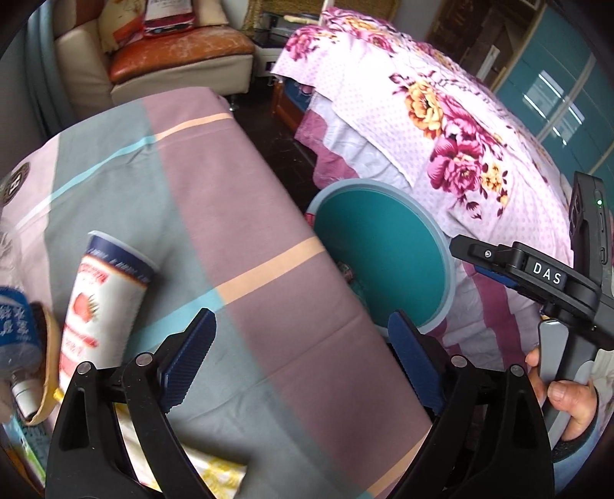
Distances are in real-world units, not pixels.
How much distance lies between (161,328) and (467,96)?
26.57 inches

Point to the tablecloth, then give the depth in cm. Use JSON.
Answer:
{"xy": [238, 214], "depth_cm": 19.4}

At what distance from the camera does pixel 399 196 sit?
348 millimetres

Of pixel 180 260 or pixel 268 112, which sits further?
pixel 268 112

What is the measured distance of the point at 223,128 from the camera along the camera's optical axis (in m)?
0.243

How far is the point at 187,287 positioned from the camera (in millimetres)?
157

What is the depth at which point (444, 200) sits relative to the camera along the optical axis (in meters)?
0.364

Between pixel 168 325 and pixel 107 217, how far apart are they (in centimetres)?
12.1

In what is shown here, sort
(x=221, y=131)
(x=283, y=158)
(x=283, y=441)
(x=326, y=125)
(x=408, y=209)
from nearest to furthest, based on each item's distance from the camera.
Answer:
1. (x=283, y=441)
2. (x=221, y=131)
3. (x=408, y=209)
4. (x=326, y=125)
5. (x=283, y=158)

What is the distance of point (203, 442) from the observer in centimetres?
10.9

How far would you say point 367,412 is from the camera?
0.143m

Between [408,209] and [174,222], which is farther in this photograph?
[408,209]

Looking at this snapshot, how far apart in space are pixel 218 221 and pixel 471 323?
1.549ft

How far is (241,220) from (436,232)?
0.298 meters

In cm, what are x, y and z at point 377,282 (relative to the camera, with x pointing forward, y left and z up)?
(46.9, -16.1, -6.7)

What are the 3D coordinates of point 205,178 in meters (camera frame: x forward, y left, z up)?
(0.204, 0.090, 0.068)

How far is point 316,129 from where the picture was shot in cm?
59.9

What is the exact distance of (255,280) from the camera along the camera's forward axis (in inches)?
6.80
